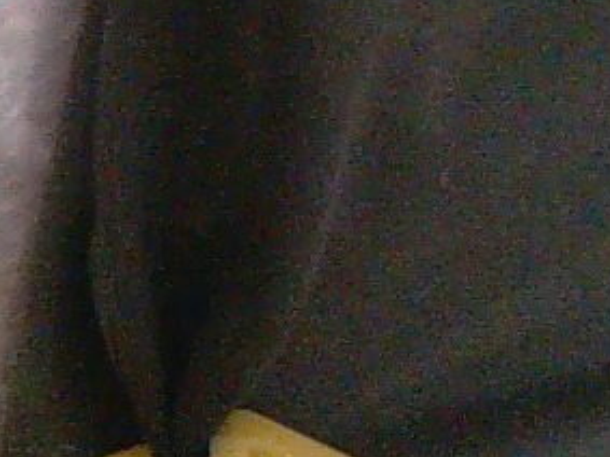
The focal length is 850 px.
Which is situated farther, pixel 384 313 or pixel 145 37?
pixel 384 313

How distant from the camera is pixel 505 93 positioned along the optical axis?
0.355ft

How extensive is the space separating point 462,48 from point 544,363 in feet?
0.157

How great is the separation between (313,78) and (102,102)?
2.3cm

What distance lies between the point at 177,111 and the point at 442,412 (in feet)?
0.186

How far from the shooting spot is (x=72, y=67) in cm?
7.9

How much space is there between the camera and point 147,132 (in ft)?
0.279

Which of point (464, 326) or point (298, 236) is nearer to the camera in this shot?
point (298, 236)

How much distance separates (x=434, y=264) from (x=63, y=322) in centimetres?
4.6

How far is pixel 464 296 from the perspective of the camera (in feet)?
0.369

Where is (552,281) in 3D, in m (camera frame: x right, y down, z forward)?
(0.033, 0.007, 0.120)

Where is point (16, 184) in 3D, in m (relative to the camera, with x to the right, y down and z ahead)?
(-0.028, -0.004, 0.080)

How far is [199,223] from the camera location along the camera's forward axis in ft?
0.296

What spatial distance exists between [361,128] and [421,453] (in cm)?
4.6

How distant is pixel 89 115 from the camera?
82mm

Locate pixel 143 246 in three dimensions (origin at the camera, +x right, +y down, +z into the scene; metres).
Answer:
(-0.017, 0.002, 0.087)

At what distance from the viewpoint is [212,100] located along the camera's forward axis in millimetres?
88

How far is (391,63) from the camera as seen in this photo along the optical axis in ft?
0.318

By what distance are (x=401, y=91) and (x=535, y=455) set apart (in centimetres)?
5.8

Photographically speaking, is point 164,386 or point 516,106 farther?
point 516,106

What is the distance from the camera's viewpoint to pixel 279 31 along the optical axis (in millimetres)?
88
